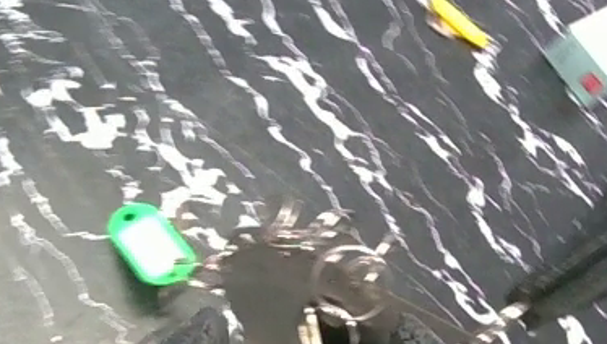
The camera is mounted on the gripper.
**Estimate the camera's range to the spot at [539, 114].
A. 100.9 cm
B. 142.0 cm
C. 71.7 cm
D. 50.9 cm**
D

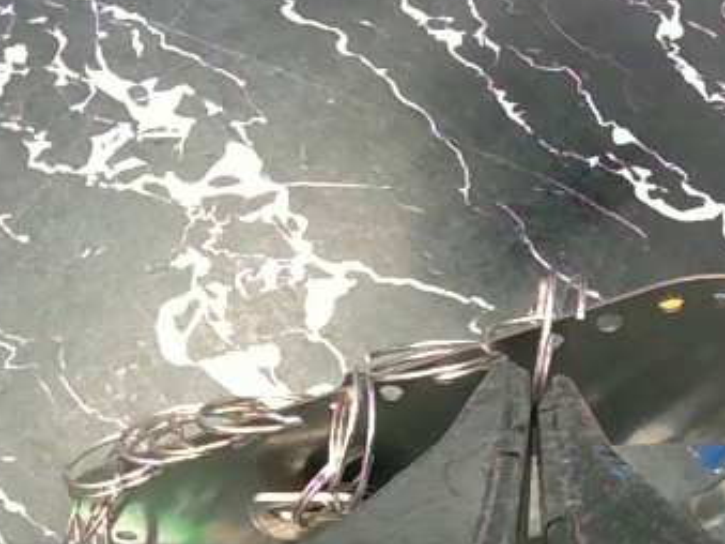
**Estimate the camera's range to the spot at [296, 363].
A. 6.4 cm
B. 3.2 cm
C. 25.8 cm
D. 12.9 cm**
C

